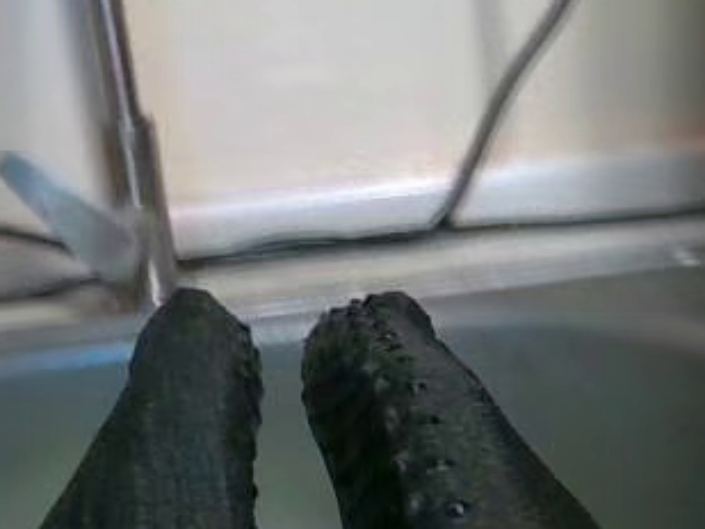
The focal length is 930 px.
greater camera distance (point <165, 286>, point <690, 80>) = point <690, 80>
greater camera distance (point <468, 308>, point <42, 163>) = point <42, 163>
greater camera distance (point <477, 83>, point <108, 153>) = point <477, 83>
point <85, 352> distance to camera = 39 cm
